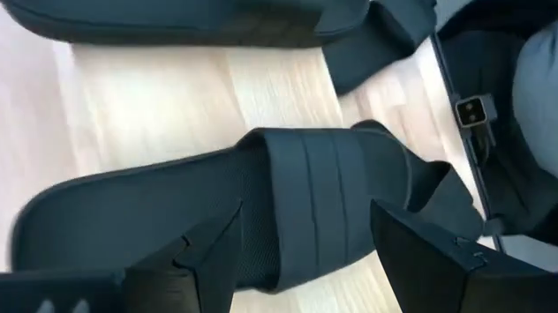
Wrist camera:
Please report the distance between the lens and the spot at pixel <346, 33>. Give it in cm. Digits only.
25.5
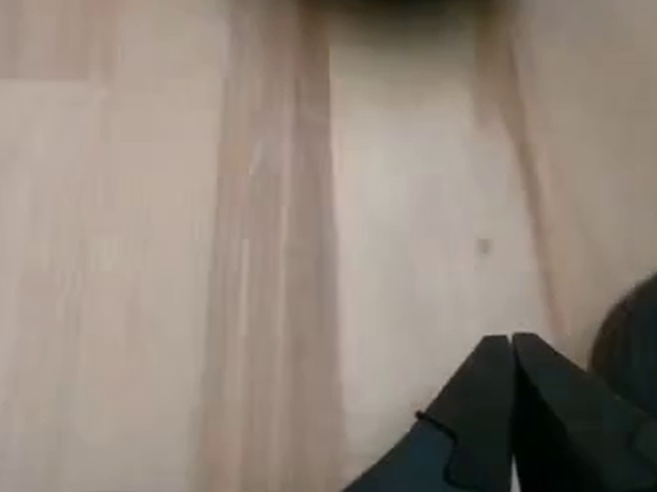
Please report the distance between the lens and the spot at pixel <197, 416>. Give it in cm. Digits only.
12.2
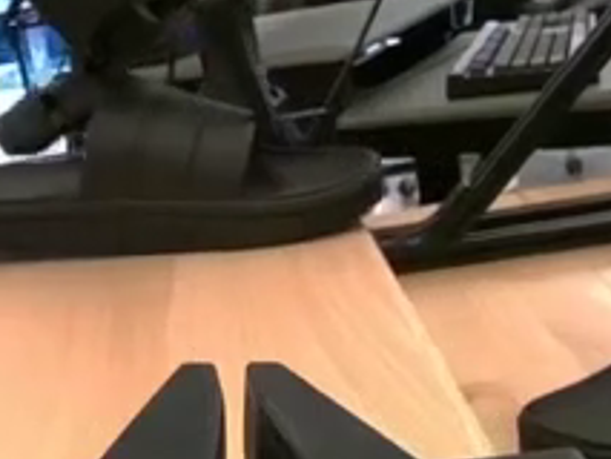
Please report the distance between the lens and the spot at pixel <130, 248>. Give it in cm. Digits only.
44.7
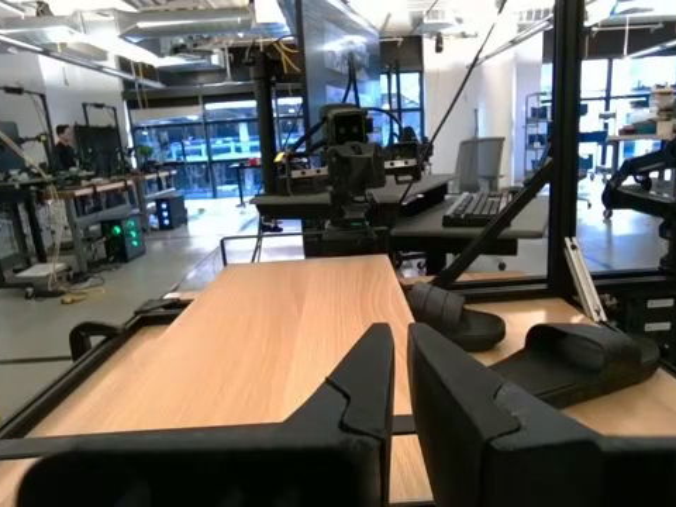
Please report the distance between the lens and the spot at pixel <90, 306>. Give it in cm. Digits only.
304.9
